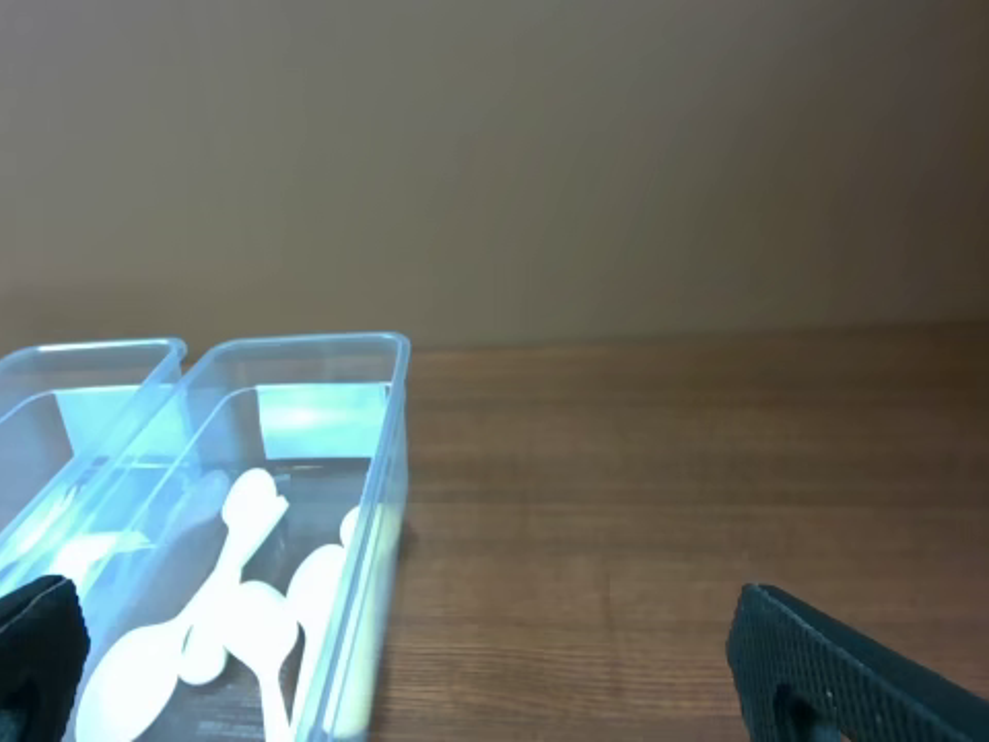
| the container at (7, 446) sideways correction | left by 26.3 centimetres |
| the container at (7, 446) depth value | 43.5 centimetres |
